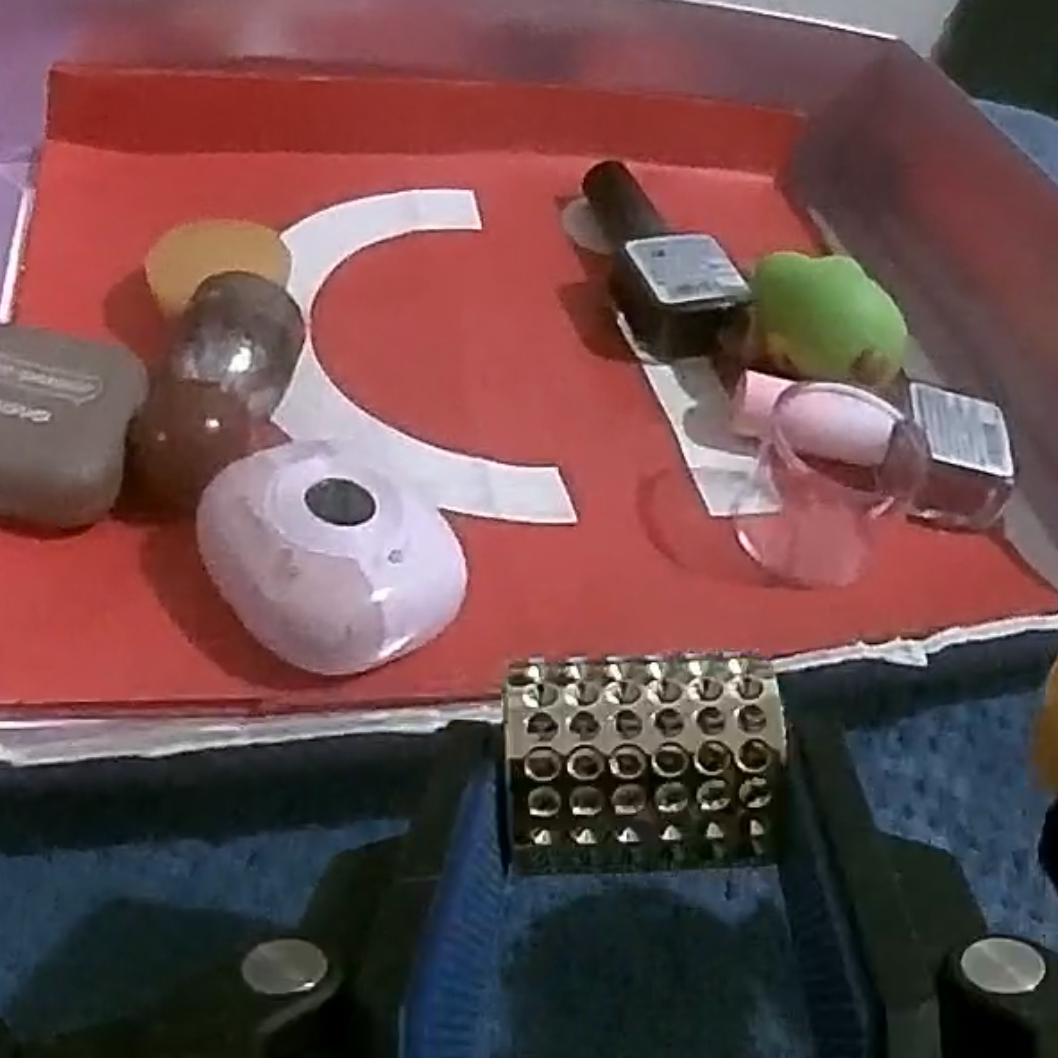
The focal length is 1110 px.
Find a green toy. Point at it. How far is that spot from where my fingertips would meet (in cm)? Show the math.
Where the fingertips would meet: at (632, 762), depth ≈ 13.1 cm
Green toy: at (827, 319), depth ≈ 28.5 cm
Ahead = object depth - fingertip depth = 28.5 - 13.1 = 15.4 cm
Right of the fingertips ≈ 5.1 cm
Down from the fingertips ≈ -7.5 cm
Distance = √(ahead² + right² + down²) = √(15.4² + 5.1² + (-7.5)²) = 17.9 cm
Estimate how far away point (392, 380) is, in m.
0.273
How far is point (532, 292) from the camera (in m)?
0.315
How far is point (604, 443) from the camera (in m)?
0.278
